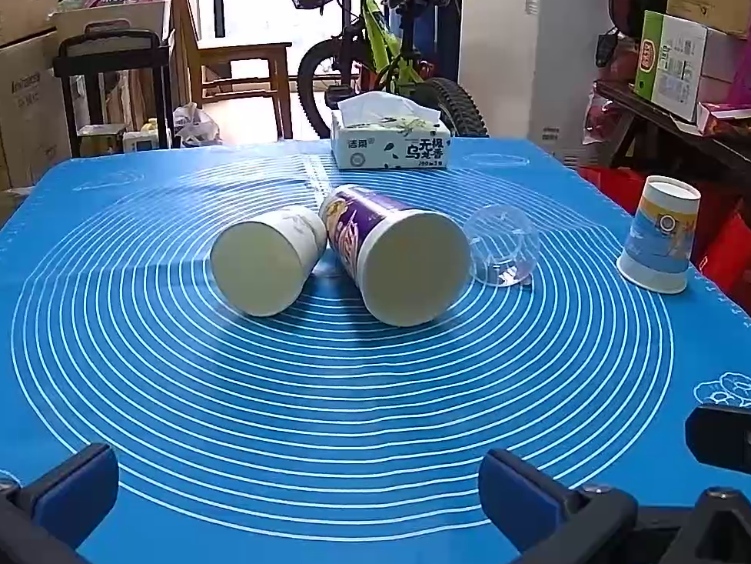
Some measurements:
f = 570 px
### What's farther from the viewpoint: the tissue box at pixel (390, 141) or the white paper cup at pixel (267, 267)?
My answer is the tissue box.

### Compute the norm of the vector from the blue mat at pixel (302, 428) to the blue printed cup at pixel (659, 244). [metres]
The distance is about 0.338 metres.

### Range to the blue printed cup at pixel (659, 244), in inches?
The camera is 16.3 inches from the blue printed cup at pixel (659, 244).

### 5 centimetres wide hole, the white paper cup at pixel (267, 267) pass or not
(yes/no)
No

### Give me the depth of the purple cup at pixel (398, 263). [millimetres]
369 millimetres from the camera.

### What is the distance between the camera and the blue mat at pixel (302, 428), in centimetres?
Looks like 31.6 centimetres.

